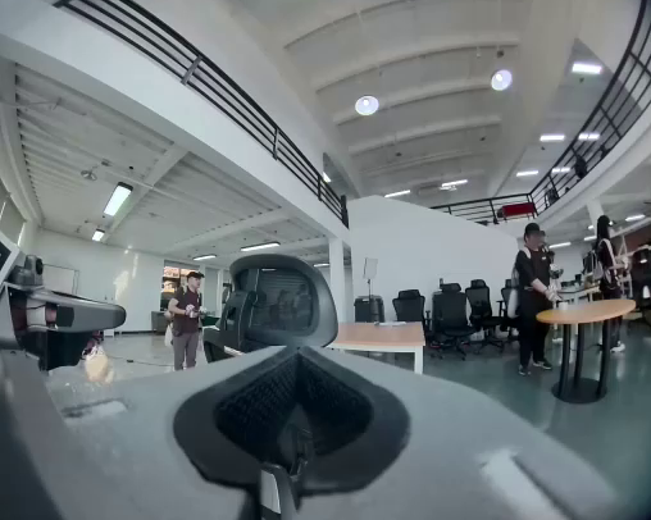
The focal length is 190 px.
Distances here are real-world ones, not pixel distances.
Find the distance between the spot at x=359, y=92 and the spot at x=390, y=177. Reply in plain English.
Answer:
Straight line: 3.98 m.
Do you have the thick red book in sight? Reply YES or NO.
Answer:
NO.
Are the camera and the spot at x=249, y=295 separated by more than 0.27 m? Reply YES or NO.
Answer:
YES.
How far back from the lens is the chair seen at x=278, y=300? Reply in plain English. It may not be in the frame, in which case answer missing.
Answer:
Its depth is about 0.37 m.
